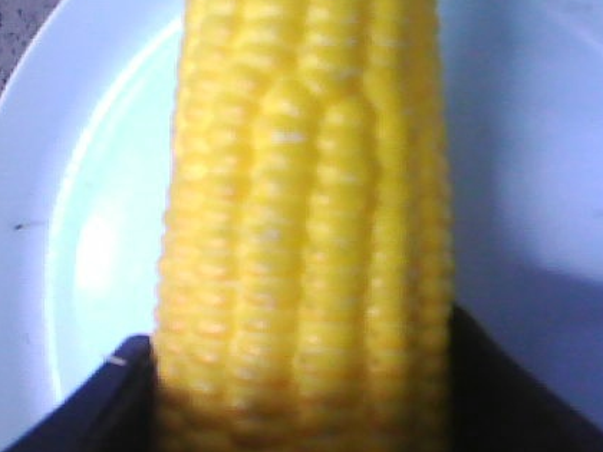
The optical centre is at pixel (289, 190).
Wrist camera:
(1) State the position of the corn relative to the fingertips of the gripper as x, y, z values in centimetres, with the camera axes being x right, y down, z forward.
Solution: (-0.1, -1.9, -2.6)
